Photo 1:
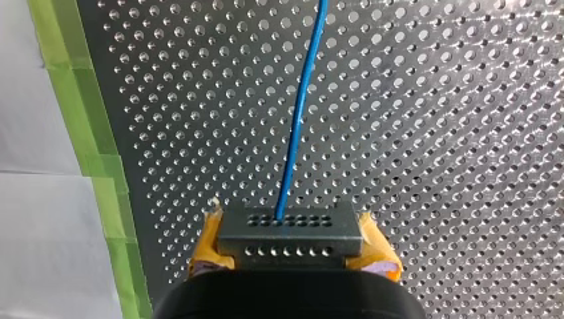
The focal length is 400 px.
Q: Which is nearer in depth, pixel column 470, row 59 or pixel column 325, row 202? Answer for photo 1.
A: Of pixel column 470, row 59 and pixel column 325, row 202, the one in front from the camera's view is pixel column 470, row 59.
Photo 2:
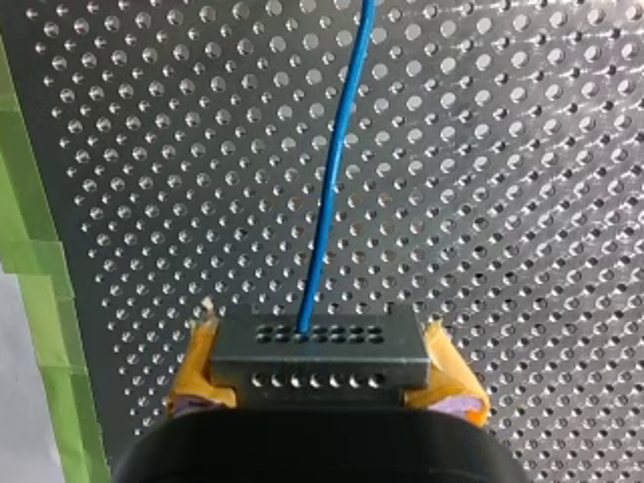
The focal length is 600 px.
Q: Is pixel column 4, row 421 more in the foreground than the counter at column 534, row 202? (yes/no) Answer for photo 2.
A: no
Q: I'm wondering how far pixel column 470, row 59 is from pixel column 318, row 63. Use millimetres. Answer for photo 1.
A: A string stretched from pixel column 318, row 63 to pixel column 470, row 59 would measure 134 millimetres.
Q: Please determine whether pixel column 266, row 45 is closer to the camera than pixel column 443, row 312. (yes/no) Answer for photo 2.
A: yes
